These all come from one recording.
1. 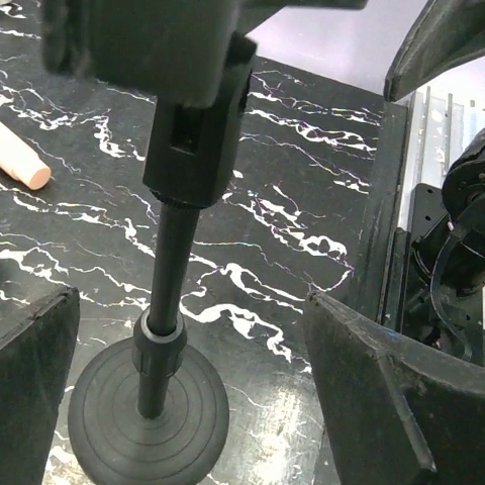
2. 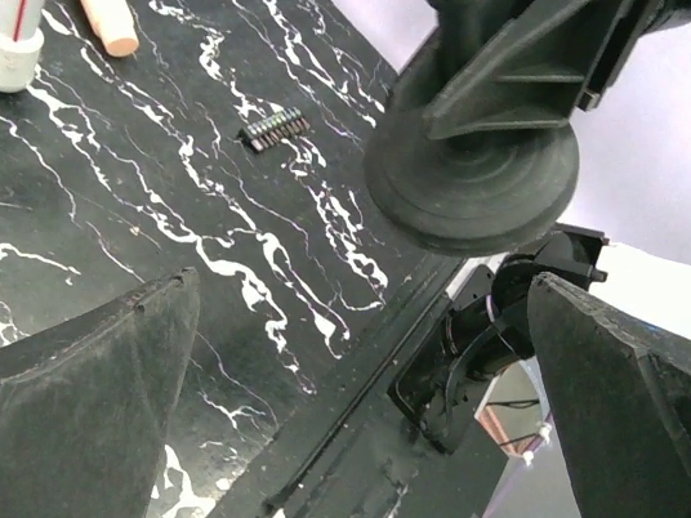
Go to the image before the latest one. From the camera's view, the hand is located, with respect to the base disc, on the right.
